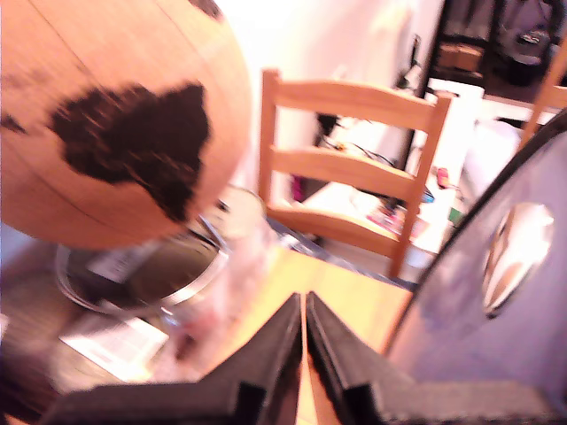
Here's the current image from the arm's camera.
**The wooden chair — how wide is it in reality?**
I'd estimate 30.9 cm.

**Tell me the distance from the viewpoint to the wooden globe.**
The wooden globe sits about 24.0 cm away.

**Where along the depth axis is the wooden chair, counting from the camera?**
About 74.0 cm.

